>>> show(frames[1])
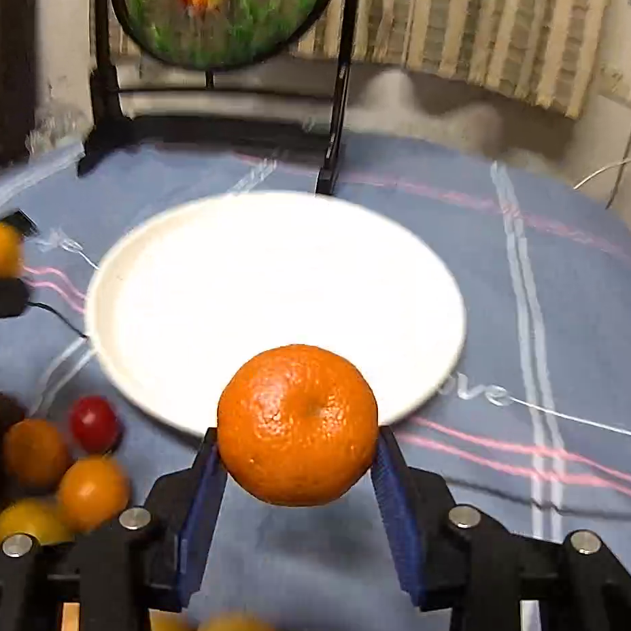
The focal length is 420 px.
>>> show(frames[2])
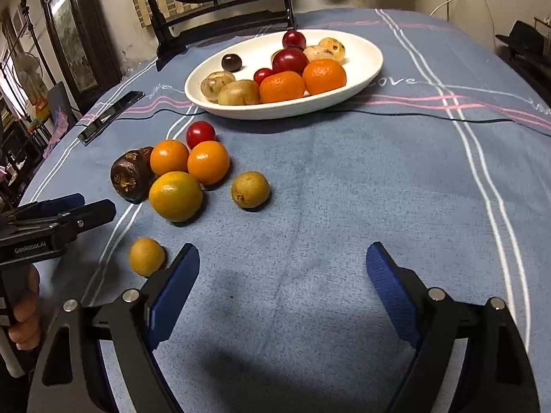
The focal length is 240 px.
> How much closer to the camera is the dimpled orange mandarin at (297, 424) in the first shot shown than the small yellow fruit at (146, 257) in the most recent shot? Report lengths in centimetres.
3.4
